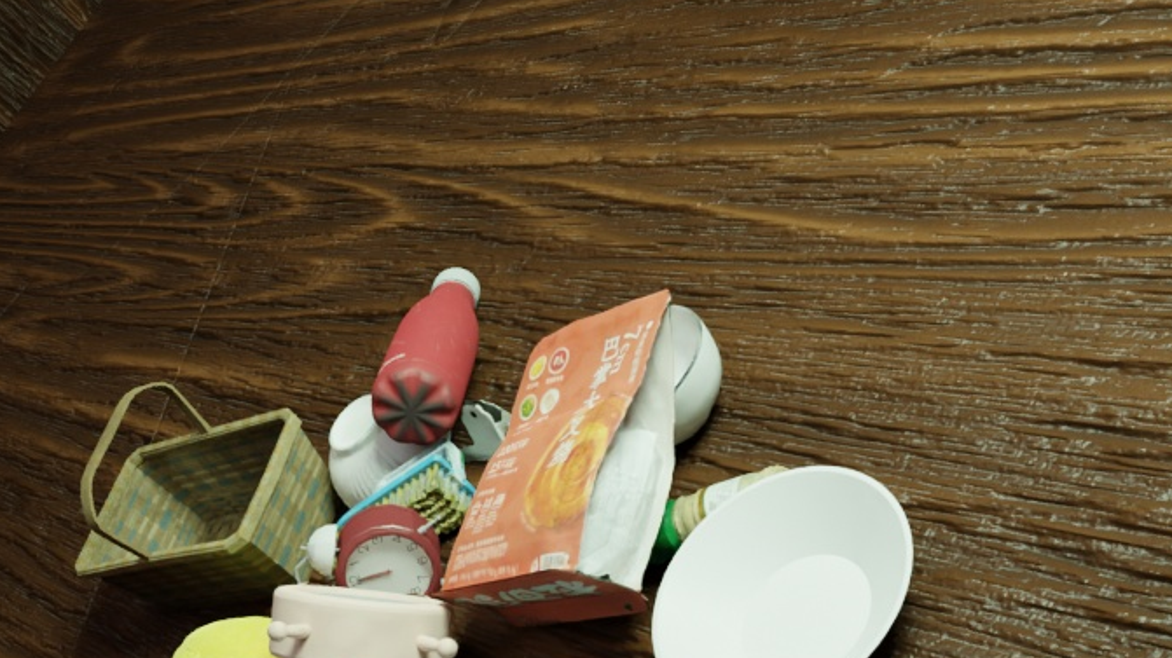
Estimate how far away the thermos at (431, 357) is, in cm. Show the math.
Edge pixels: (454, 267), (403, 443)
Real size parallel to the image plane ≈ 15.8 cm
Size in the image = √((454 - 403)² + (443 - 267)²) = 183 px
Focal length ≈ 1600 px
Depth = focal length × real size / size in the image = 1600 × 15.8 / 183 = 138.1 cm
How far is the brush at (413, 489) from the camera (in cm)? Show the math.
Edge pixels: (336, 529), (463, 453)
Real size parallel to the image plane ≈ 12.1 cm
Size in the image = √((463 - 336)² + (529 - 453)²) = 148 px
Depth = focal length × real size / size in the image = 1600 × 12.1 / 148 = 130.8 cm
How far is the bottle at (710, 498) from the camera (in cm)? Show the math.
Edge pixels: (650, 565), (781, 465)
Real size parallel to the image plane ≈ 11.0 cm
Size in the image = √((781 - 650)² + (565 - 465)²) = 165 px
Depth = focal length × real size / size in the image = 1600 × 11.0 / 165 = 106.7 cm
